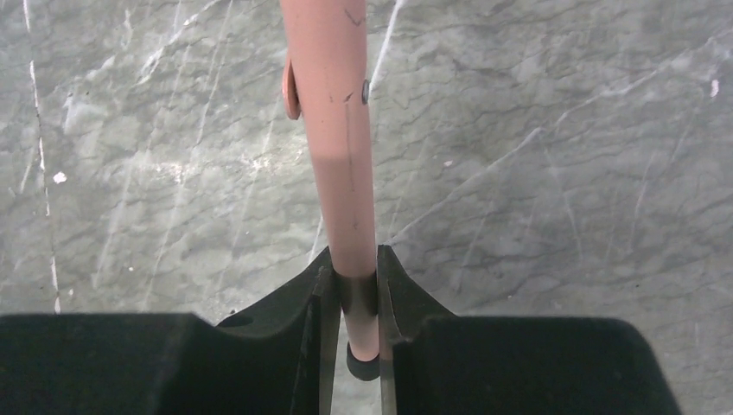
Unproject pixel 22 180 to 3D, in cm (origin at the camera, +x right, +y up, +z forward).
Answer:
(-18.6, 1.4, 19.7)

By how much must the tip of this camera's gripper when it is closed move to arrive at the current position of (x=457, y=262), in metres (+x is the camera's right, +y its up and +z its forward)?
(0.048, -0.010, 0.038)

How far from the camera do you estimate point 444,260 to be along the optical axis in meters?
0.187

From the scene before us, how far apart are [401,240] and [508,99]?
0.086 metres

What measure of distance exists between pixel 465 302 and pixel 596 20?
0.150m

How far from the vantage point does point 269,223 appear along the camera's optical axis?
0.191m

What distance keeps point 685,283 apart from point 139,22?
30.2cm

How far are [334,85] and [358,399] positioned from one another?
17.9 centimetres

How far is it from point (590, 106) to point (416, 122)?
3.31 inches

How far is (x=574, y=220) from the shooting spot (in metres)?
0.183

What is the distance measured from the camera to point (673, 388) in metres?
0.185

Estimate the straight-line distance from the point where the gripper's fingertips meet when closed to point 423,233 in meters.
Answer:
0.049

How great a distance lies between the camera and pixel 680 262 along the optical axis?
18.1 centimetres

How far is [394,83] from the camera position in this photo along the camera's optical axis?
0.602ft

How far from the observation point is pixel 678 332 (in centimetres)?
18.3

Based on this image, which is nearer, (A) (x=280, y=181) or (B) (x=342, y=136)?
(B) (x=342, y=136)

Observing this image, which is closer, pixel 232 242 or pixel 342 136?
pixel 342 136

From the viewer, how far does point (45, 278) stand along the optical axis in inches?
7.85

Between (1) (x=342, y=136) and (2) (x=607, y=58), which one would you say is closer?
(1) (x=342, y=136)

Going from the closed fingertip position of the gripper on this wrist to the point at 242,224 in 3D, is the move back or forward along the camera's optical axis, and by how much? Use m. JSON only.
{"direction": "forward", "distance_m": 0.043}

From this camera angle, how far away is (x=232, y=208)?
0.628 ft

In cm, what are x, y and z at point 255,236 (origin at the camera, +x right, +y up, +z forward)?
(-6.0, -1.6, 19.2)

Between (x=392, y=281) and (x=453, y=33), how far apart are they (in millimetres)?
135

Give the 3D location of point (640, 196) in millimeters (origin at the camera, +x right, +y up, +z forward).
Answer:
(130, 4, 180)

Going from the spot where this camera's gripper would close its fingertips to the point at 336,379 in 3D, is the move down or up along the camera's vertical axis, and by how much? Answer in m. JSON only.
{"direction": "down", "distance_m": 0.072}
